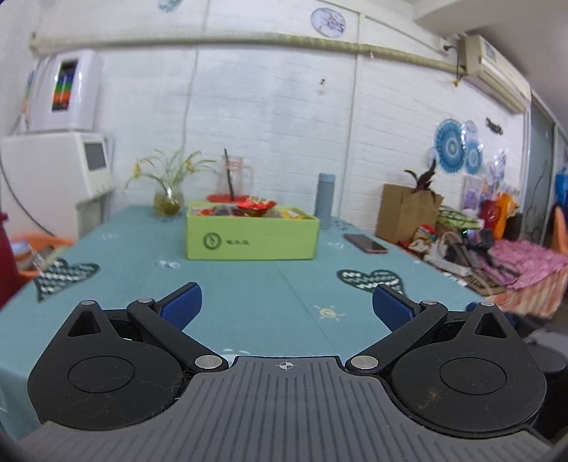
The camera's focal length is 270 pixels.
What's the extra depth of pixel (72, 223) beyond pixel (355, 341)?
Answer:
Pixel (72, 223) is farther by 33.1 centimeters.
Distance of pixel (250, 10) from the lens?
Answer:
The camera is 83.7 centimeters from pixel (250, 10).
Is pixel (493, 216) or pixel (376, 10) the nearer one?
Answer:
It's pixel (376, 10).
